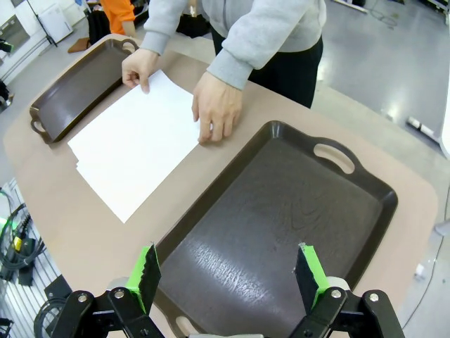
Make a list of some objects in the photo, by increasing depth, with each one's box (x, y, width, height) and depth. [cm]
- brown plastic tray: [155, 122, 243, 215]; 38.7 cm
- brown plastic tray: [30, 39, 109, 105]; 65.5 cm
- black backpack: [87, 11, 23, 33]; 230.3 cm

